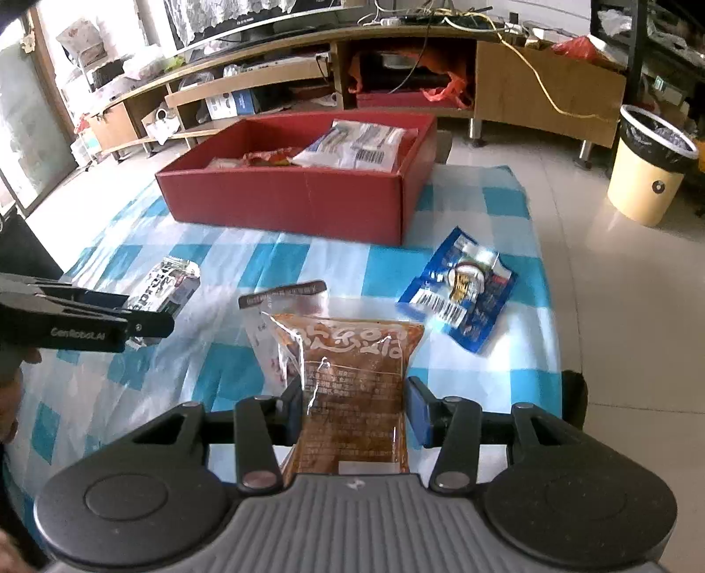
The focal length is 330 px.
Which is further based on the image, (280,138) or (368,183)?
(280,138)

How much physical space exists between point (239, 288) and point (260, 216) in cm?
7.8

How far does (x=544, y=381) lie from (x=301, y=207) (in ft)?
0.774

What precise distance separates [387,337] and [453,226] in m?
0.188

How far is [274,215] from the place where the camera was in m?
0.295

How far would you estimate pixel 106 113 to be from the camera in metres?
1.087

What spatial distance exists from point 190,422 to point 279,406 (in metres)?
0.031

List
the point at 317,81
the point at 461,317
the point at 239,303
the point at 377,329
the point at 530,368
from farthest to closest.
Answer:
the point at 317,81, the point at 239,303, the point at 461,317, the point at 530,368, the point at 377,329

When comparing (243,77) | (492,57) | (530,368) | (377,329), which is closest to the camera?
(377,329)

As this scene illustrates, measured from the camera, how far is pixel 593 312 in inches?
19.87

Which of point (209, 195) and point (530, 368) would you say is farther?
point (209, 195)

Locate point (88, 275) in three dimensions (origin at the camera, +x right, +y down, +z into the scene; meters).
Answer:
(-0.343, -0.039, 0.319)

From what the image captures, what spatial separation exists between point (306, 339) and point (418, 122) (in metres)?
0.320

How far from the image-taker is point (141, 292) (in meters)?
0.222

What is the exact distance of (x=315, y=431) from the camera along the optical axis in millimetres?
124

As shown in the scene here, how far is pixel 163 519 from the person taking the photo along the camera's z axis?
39mm

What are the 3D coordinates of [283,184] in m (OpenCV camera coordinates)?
(-0.061, -0.103, 0.262)

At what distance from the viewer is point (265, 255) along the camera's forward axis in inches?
11.54

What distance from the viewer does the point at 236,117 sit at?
3.364ft

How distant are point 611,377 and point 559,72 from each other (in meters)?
0.722

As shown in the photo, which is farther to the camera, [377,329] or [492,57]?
[492,57]

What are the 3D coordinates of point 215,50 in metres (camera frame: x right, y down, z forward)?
(-0.627, -1.142, 1.035)

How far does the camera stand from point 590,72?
0.506 meters
